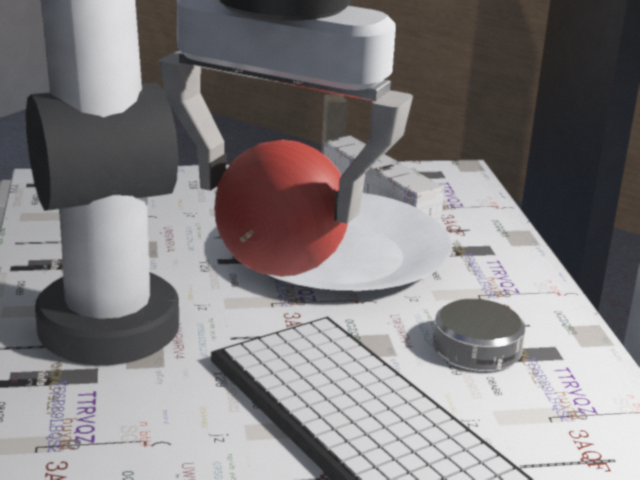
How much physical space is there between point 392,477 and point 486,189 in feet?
2.048

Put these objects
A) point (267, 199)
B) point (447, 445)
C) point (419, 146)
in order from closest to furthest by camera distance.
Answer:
1. point (267, 199)
2. point (447, 445)
3. point (419, 146)

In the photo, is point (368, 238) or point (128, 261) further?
point (368, 238)

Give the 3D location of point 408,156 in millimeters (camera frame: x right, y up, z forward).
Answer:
(310, 293, 3884)

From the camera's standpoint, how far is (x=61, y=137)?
915mm

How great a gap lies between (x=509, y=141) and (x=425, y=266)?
8.361 ft

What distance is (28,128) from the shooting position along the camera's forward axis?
0.981 m

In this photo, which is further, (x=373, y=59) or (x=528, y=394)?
(x=528, y=394)

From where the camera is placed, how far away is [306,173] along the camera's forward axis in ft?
1.880

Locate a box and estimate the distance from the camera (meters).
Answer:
[388,177], 1.322 meters

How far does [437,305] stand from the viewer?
3.711ft

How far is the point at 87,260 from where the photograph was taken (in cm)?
98.5

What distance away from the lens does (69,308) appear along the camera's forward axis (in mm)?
1022

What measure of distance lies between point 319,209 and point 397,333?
522 millimetres

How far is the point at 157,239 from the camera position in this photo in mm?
1236

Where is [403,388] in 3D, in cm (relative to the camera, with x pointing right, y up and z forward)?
(7.3, -13.0, 96.6)

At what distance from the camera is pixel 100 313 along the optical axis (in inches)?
39.66

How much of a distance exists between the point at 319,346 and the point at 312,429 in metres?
0.128

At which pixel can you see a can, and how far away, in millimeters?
[478,335], 1013 millimeters
